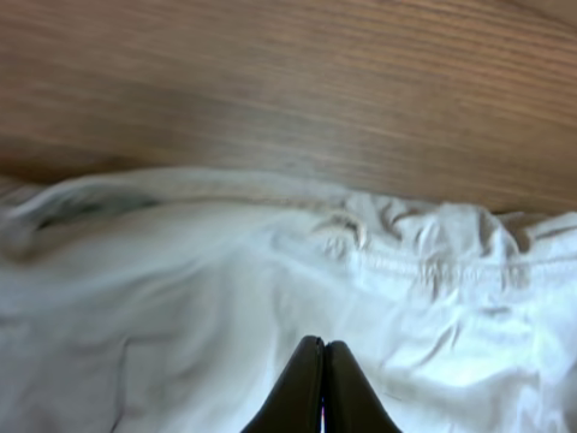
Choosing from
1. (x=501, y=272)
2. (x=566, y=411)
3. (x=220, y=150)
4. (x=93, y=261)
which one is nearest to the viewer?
(x=93, y=261)

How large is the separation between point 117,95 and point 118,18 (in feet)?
0.14

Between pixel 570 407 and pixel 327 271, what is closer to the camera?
pixel 327 271

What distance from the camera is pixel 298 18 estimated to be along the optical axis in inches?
9.54

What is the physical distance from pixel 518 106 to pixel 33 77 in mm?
314

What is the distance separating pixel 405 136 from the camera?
0.856 ft

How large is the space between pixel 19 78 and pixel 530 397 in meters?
0.38

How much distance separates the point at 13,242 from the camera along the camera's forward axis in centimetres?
20.4

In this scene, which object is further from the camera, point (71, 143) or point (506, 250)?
point (506, 250)

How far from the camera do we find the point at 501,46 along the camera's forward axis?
275mm

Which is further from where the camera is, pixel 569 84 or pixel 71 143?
pixel 569 84

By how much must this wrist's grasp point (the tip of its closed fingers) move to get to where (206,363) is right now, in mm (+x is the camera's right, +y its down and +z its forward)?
(-52, 46, 121)

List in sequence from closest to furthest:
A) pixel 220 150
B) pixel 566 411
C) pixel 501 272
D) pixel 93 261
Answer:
pixel 93 261 < pixel 220 150 < pixel 501 272 < pixel 566 411

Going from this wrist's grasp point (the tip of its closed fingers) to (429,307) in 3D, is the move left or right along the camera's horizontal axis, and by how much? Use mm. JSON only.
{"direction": "right", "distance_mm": 85}

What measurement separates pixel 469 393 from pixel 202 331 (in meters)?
0.19

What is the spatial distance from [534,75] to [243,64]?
0.726 ft

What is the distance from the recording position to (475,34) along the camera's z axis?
10.61 inches

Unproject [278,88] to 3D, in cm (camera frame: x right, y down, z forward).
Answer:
(-0.6, -7.8, 24.1)

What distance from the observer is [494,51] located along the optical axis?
0.898 ft

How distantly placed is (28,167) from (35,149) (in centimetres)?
1.0

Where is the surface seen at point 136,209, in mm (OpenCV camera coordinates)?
(-81, -4, 218)

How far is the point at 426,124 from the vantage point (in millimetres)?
264

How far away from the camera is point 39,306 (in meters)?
0.20

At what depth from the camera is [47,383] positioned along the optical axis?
208mm

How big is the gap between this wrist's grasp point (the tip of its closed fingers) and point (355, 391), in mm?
30

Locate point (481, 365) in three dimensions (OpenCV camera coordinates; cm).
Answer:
(13.4, 10.4, 25.9)

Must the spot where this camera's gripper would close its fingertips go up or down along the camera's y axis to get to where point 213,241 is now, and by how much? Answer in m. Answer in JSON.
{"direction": "up", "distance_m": 0.021}
